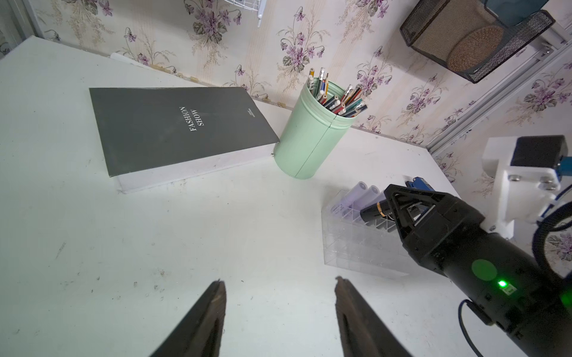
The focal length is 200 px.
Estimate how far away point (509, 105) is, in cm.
64.2
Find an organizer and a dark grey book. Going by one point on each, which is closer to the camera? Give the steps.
Organizer: at (364, 248), depth ~ 36.6 cm
Dark grey book: at (173, 134), depth ~ 31.8 cm
Compare the depths: 31.8 < 36.6
Closer to the camera: dark grey book
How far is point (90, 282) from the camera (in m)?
0.218
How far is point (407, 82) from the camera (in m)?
0.614
